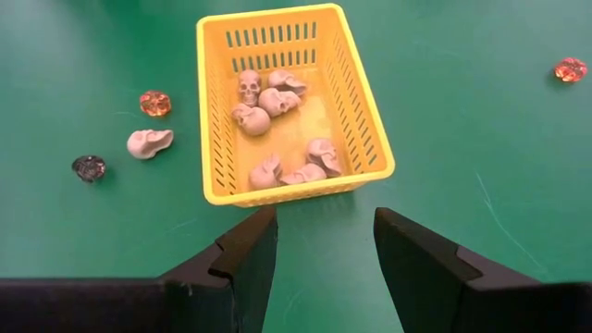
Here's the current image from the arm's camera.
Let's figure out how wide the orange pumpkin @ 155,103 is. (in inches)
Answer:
The orange pumpkin @ 155,103: about 1.0 inches.
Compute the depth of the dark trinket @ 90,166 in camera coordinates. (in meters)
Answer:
About 0.226 meters.
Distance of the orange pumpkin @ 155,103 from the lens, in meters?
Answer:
0.251 meters, roughly.
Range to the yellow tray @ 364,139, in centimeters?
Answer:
20.5 centimeters from the camera.
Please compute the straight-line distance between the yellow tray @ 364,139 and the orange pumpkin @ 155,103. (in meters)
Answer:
Somewhere around 0.175 meters.
